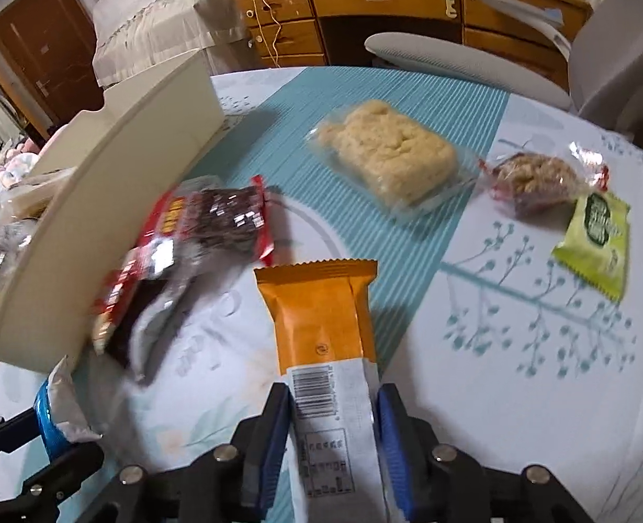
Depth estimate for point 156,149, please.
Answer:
23.0 centimetres
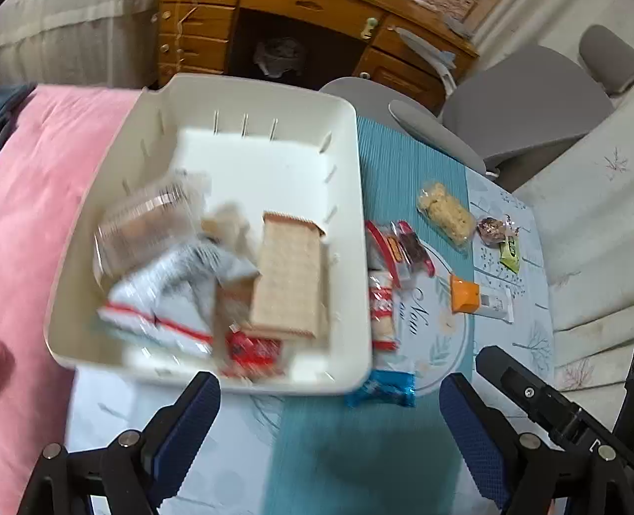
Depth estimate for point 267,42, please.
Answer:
121.8 centimetres
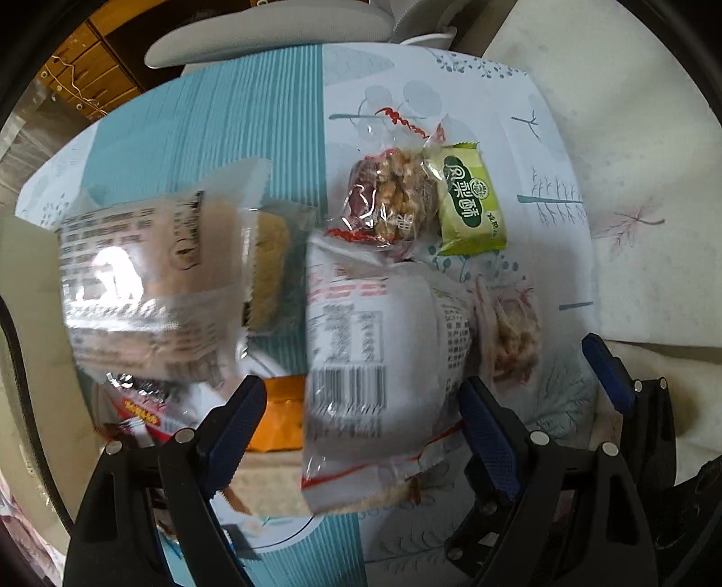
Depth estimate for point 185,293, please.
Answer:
8.2 centimetres
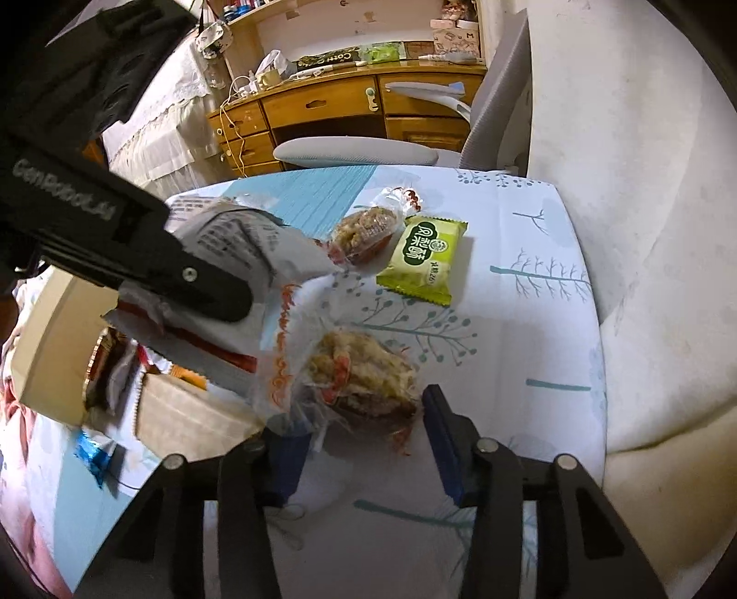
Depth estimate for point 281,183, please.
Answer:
31.5 centimetres
